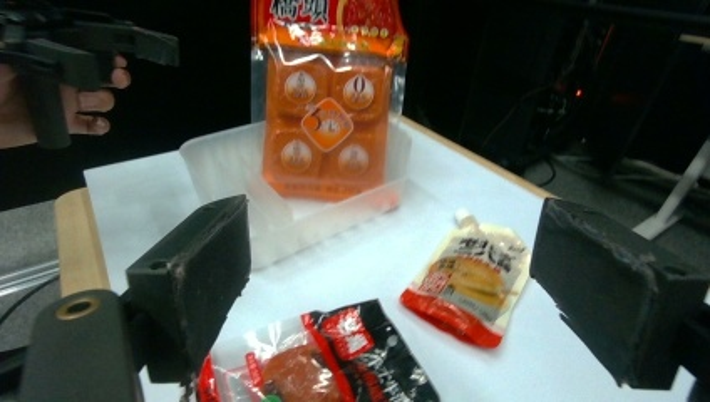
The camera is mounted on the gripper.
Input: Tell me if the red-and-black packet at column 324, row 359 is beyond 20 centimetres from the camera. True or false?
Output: true
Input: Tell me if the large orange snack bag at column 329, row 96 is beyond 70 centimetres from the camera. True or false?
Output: false
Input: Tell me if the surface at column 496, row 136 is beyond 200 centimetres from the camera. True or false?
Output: false
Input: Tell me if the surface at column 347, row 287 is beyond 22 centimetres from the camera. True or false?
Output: true
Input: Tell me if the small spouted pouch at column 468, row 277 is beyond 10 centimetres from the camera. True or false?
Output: true
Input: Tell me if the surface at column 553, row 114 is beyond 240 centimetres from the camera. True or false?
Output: false
